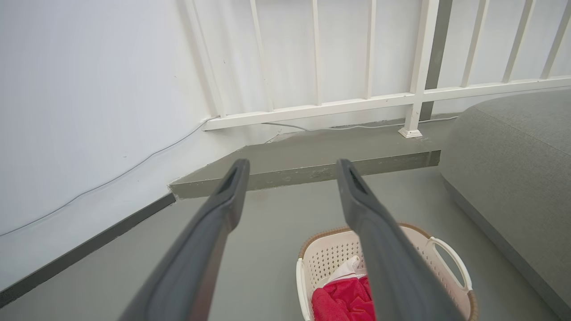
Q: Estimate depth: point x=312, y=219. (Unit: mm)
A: Depth: 698 millimetres.
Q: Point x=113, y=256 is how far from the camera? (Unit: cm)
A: Estimated at 66.0 centimetres.
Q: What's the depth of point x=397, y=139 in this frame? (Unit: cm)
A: Close to 91.9 centimetres.
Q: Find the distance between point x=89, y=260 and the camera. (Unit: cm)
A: The depth is 65.6 centimetres.
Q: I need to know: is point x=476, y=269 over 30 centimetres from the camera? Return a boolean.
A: True
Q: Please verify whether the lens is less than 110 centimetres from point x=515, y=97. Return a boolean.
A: True
